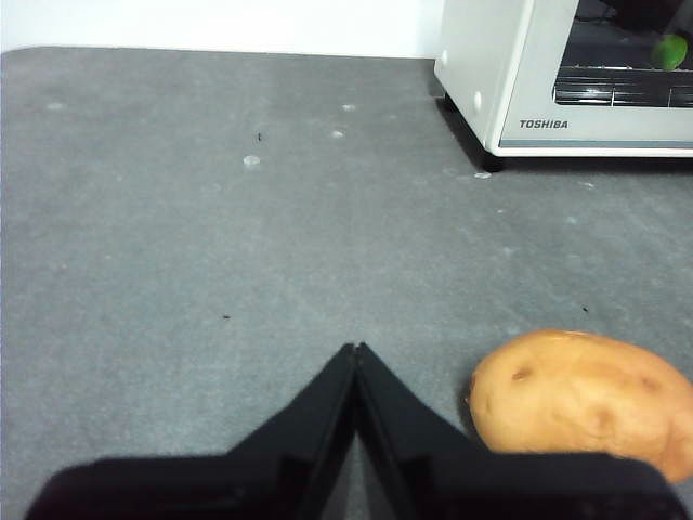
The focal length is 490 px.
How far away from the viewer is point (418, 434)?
84 millimetres

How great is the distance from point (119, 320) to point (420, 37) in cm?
59.6

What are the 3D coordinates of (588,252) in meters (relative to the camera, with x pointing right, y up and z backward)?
(0.168, 0.006, -0.354)

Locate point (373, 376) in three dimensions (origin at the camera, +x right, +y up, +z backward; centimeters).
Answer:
(0.4, -2.5, -10.8)

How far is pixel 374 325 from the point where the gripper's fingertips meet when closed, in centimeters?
16.2

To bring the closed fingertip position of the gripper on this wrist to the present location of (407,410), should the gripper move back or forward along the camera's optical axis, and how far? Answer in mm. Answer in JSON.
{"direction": "back", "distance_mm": 31}

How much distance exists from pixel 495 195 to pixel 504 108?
69 mm

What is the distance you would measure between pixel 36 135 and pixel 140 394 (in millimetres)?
328

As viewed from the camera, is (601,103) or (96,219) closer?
(96,219)

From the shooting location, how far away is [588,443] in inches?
7.13

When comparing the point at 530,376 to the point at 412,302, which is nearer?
the point at 530,376

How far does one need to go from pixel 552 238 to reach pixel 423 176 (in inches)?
4.83

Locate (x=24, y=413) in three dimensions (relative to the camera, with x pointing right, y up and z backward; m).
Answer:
(-0.153, -0.071, -0.229)

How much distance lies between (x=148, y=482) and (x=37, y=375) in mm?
236

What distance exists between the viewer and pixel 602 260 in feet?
1.142

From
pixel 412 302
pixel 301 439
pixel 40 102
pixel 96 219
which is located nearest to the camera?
pixel 301 439

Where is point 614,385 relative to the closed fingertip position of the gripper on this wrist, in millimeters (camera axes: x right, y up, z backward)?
(98, -18, -64)

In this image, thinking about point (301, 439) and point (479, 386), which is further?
point (479, 386)

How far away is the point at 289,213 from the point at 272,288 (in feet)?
0.280

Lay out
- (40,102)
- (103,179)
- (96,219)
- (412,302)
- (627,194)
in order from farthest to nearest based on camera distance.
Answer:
(40,102) > (627,194) > (103,179) > (96,219) > (412,302)

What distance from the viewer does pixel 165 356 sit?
258mm

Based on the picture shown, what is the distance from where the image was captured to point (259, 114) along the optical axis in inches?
20.34

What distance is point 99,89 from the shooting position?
544 millimetres

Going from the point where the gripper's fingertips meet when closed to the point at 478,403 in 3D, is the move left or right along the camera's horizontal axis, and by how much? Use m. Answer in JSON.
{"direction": "right", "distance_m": 0.052}

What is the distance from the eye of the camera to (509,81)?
0.376 m

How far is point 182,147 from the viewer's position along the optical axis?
1.459 ft

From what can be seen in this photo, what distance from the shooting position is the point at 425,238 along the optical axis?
0.356 metres
